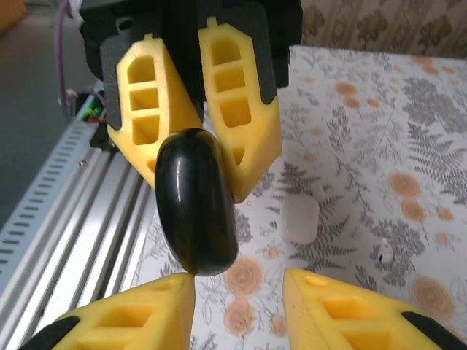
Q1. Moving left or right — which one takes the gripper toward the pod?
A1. left

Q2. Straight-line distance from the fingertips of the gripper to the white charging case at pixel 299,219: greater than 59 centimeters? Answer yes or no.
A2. no

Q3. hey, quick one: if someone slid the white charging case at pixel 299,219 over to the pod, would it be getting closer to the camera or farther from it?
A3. closer

